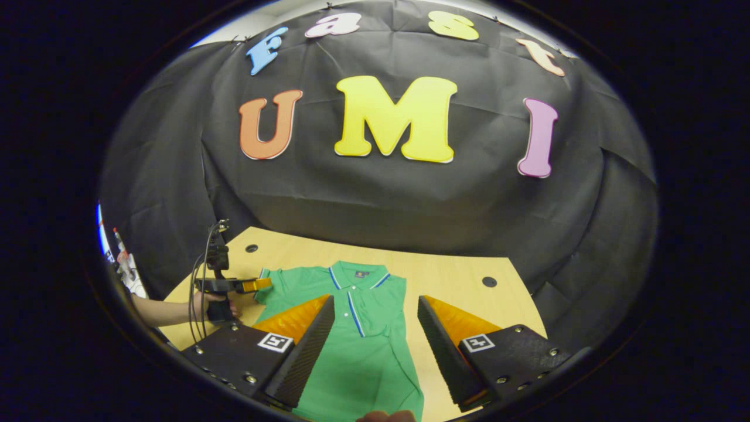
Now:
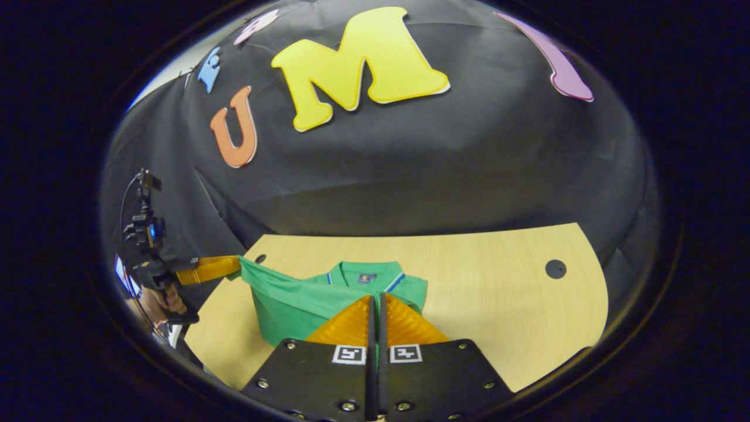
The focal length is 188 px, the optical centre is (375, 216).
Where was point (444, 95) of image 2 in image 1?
[446, 164]
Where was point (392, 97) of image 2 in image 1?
[415, 156]
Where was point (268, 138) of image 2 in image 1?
[301, 147]
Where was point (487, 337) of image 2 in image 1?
hidden
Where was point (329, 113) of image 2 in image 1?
[368, 150]
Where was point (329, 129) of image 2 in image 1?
[361, 161]
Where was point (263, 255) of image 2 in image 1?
[254, 246]
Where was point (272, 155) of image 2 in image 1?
[299, 162]
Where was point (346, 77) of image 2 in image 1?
[392, 129]
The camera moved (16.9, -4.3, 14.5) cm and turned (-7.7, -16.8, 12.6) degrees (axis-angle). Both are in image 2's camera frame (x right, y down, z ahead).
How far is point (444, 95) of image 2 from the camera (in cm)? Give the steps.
Same point in image 1: (446, 164)
Lens distortion: too large to triangulate
Estimated depth ≈ 24.8 cm
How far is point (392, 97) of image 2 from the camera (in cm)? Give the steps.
Same point in image 1: (415, 156)
Lens distortion: too large to triangulate
Estimated depth ≈ 28.1 cm
